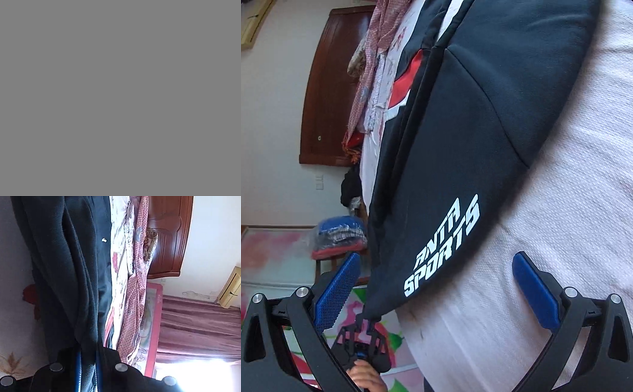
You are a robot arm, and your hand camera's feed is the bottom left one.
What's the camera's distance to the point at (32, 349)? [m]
0.19
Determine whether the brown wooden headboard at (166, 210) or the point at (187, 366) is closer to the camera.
brown wooden headboard at (166, 210)
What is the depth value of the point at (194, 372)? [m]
2.22
